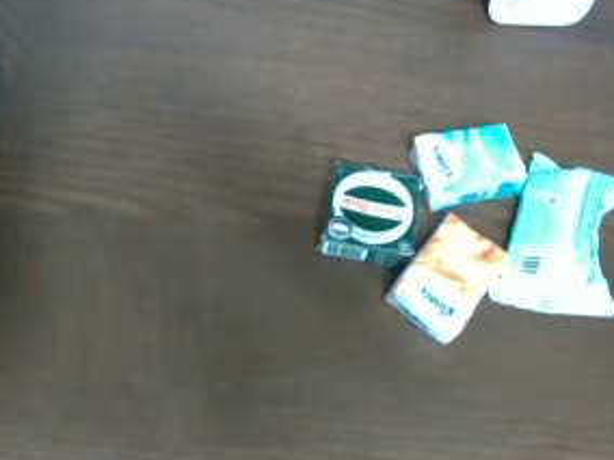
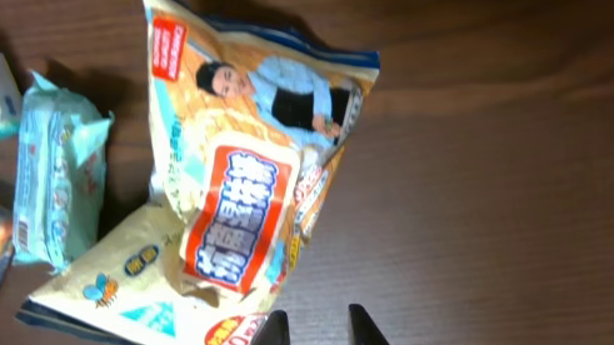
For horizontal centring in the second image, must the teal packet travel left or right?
right
